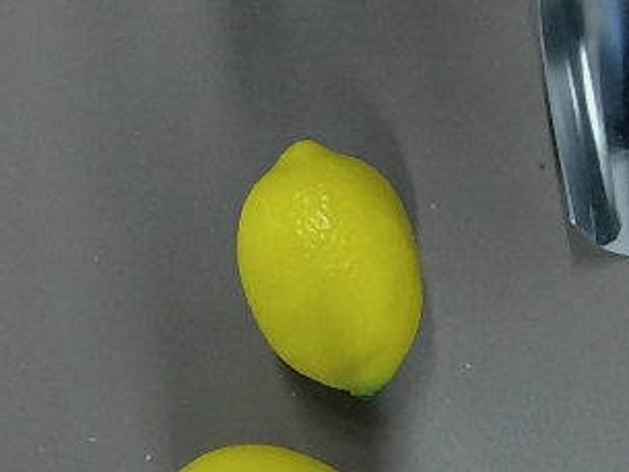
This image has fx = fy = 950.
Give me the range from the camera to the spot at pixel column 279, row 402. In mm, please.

390

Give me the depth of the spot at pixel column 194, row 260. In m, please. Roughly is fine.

0.39

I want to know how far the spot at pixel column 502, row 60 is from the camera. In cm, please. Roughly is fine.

37

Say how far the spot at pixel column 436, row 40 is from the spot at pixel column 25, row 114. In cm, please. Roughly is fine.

17

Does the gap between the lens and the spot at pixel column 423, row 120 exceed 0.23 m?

yes

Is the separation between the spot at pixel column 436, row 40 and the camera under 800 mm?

yes

